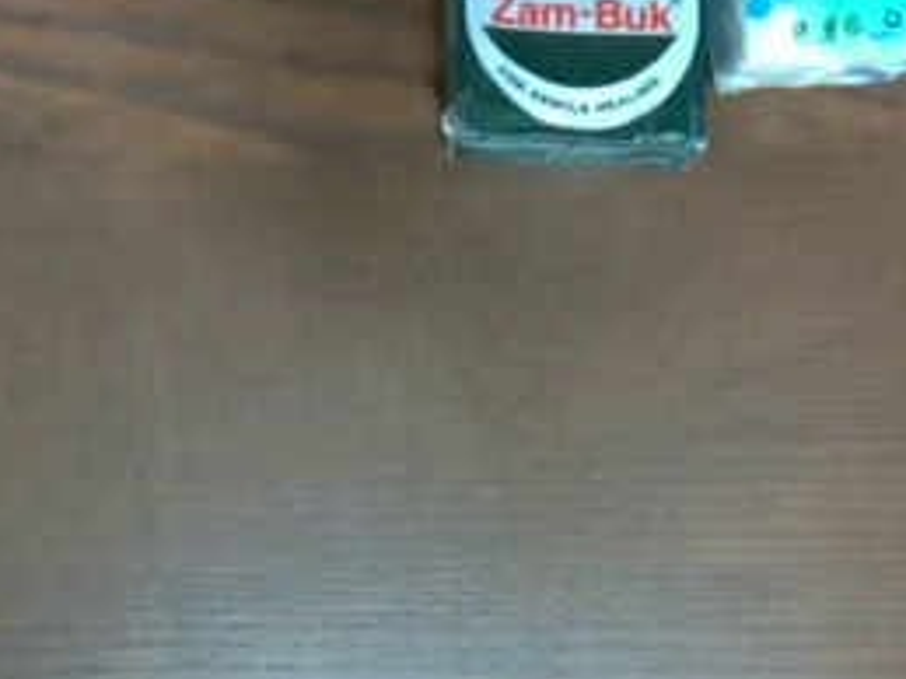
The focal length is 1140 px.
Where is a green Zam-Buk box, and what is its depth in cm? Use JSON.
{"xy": [578, 33], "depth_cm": 27.0}
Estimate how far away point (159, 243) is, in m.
0.283
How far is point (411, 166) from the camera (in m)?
0.290
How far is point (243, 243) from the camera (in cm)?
28.5
